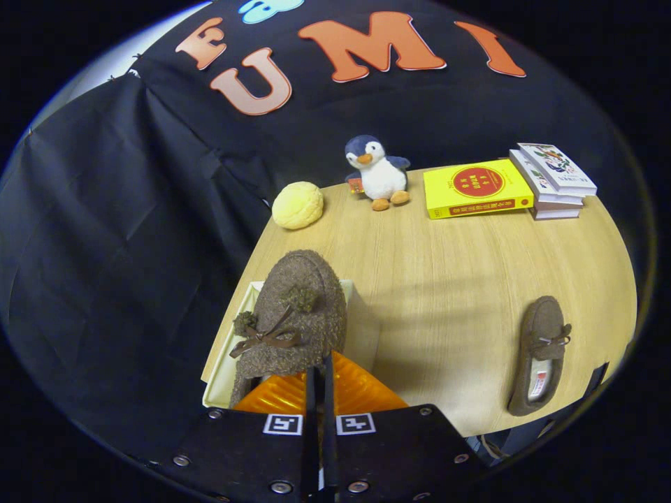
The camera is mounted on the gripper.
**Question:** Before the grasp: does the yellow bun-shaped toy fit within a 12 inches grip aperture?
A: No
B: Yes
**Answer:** B

